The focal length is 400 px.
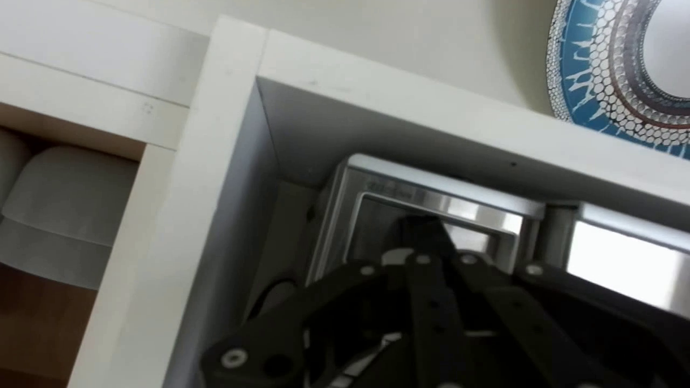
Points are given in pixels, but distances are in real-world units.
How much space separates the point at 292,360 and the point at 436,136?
0.350 feet

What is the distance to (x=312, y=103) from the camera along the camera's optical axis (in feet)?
0.52

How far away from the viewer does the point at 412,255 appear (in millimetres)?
130

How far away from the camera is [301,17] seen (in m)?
0.55

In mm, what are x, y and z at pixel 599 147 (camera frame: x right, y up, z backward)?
(103, 20, -162)

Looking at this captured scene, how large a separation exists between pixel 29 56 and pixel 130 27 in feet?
0.13

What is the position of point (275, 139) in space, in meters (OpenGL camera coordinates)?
(-0.045, 0.035, -0.247)

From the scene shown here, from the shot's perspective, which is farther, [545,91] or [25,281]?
[545,91]

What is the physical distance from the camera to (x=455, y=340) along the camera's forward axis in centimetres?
8.3

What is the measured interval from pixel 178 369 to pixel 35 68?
13.0 cm

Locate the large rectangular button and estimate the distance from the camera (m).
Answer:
(372, 224), 0.162 m

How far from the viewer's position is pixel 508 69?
582mm

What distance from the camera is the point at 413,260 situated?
0.13 m

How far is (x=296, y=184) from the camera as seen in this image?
0.52 m

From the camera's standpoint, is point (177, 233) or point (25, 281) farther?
point (25, 281)

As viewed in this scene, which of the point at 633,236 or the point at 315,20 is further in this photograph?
the point at 315,20

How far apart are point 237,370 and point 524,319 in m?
0.07

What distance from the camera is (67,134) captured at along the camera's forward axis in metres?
0.22
